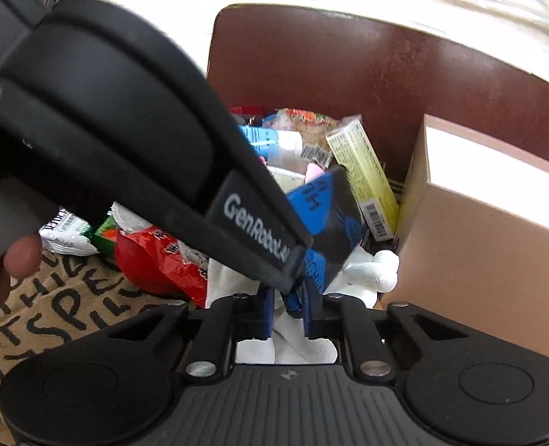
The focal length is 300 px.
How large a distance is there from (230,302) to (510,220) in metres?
0.148

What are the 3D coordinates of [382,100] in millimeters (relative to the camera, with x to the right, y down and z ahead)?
(150, -170, 368)

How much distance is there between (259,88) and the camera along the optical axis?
0.439 metres

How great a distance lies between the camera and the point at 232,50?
430mm

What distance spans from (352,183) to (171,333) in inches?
9.32

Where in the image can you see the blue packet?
(328, 216)

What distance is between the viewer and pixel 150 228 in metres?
0.201

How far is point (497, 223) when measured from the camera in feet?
0.424

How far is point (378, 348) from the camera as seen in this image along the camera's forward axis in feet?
0.209

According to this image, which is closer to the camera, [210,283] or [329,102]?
[210,283]

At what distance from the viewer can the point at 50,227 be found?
0.198 meters

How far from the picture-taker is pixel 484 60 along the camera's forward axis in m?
0.277

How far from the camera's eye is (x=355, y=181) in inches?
10.79

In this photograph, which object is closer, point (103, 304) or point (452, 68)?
point (103, 304)

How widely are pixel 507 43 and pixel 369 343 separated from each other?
0.468 metres

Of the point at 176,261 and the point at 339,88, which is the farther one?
the point at 339,88

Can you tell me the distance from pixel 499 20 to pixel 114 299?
0.560 metres

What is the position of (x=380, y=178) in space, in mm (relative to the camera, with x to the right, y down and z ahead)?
(112, -47, 298)
